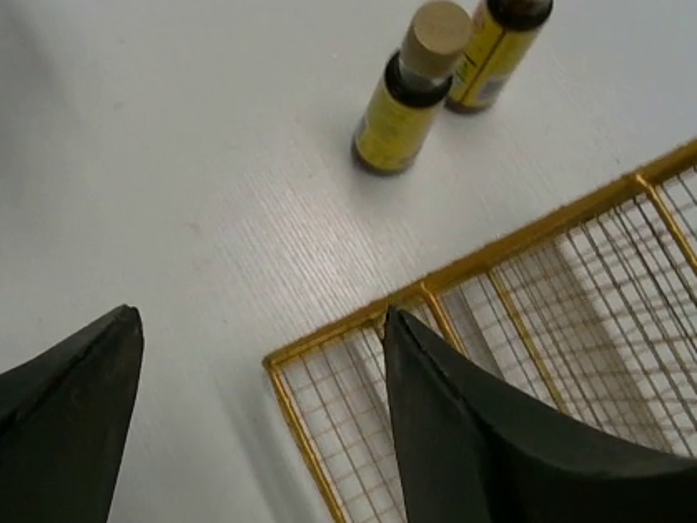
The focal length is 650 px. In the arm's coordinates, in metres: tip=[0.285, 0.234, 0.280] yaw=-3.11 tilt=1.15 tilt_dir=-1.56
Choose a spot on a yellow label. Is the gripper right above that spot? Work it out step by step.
Yellow label: pixel (391, 132)
Going straight down, the gripper lands at: (259, 387)
Offset right in the image ≈ 0.072 m
Offset up in the image ≈ 0.140 m
Image right, in the arm's axes = (cos(yaw), sin(yaw)) = (cos(-3.11), sin(-3.11)) = (-1.000, -0.032)
Image up, in the arm's axes = (-sin(yaw), cos(yaw)) = (0.032, -1.000)
Move = offset right · image right + offset up · image up = 0.072 · (-1.000, -0.032) + 0.140 · (0.032, -1.000) = (-0.068, -0.142) m
New position = tip + move = (0.285, 0.234) + (-0.068, -0.142) = (0.217, 0.092) m
Length of the move = √((-0.068)² + (-0.142)²) = 0.157 m
Lined up (within 0.02 m)? 0.157 ≥ 0.02, so no
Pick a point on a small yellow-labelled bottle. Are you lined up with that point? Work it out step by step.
Small yellow-labelled bottle: pixel (416, 80)
Going straight down, the gripper lands at: (259, 387)
Offset right in the image ≈ 0.075 m
Offset up in the image ≈ 0.142 m
Image right, in the arm's axes = (cos(yaw), sin(yaw)) = (cos(-3.11), sin(-3.11)) = (-1.000, -0.032)
Image up, in the arm's axes = (-sin(yaw), cos(yaw)) = (0.032, -1.000)
Move = offset right · image right + offset up · image up = 0.075 · (-1.000, -0.032) + 0.142 · (0.032, -1.000) = (-0.070, -0.144) m
New position = tip + move = (0.285, 0.234) + (-0.070, -0.144) = (0.215, 0.090) m
Length of the move = √((-0.070)² + (-0.144)²) = 0.160 m
Lined up (within 0.02 m)? 0.160 ≥ 0.02, so no
